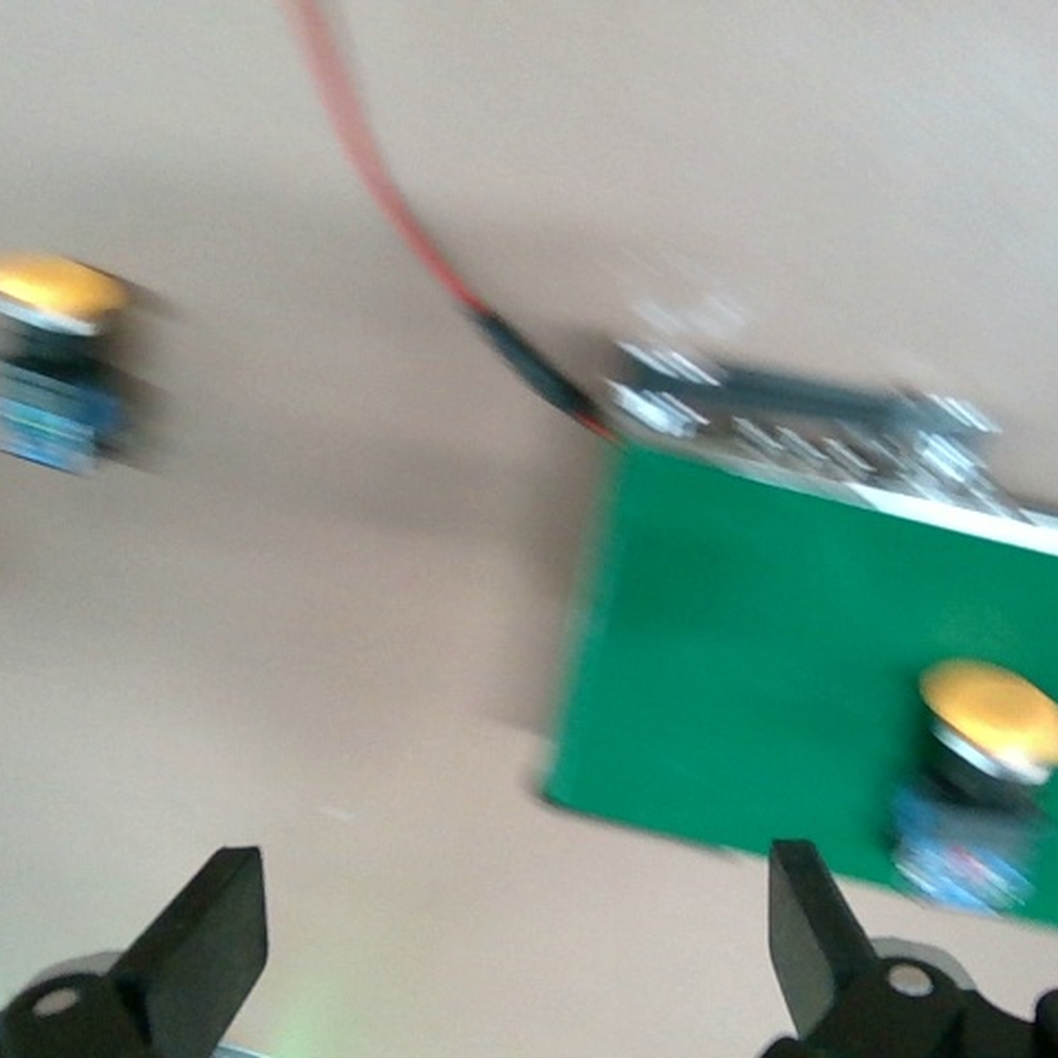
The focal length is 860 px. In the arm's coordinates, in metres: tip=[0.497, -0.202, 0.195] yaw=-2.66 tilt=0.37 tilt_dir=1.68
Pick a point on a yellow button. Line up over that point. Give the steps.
Yellow button: pixel (992, 706)
Going straight down, the gripper lands at: (600, 555)
Gap right in the picture ≈ 0.129 m
Gap up in the picture ≈ -0.042 m
Picture right, in the arm's axes = (cos(yaw), sin(yaw)) = (cos(-2.66), sin(-2.66)) = (-0.886, -0.463)
Picture up, in the arm's axes = (-sin(yaw), cos(yaw)) = (0.463, -0.886)
Move = gap right × picture right + gap up × picture up = 0.129 × (-0.886, -0.463) + (-0.042) × (0.463, -0.886) = (-0.134, -0.023) m
Target = tip + move = (0.497, -0.202) + (-0.134, -0.023) = (0.363, -0.225) m
Length of the move = √((-0.134)² + (-0.023)²) = 0.136 m
Lined up already (within 0.02 m)? 0.136 ≥ 0.02, so no
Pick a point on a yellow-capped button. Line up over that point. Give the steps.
Yellow-capped button: pixel (67, 292)
Going straight down, the gripper lands at: (600, 555)
Gap right in the picture ≈ -0.205 m
Gap up in the picture ≈ 0.080 m
Picture right, in the arm's axes = (cos(yaw), sin(yaw)) = (cos(-2.66), sin(-2.66)) = (-0.886, -0.463)
Picture up, in the arm's axes = (-sin(yaw), cos(yaw)) = (0.463, -0.886)
Move = gap right × picture right + gap up × picture up = -0.205 × (-0.886, -0.463) + 0.080 × (0.463, -0.886) = (0.219, 0.024) m
Target = tip + move = (0.497, -0.202) + (0.219, 0.024) = (0.716, -0.178) m
Length of the move = √(0.219² + 0.024²) = 0.220 m
Lined up already (within 0.02 m)? 0.220 ≥ 0.02, so no
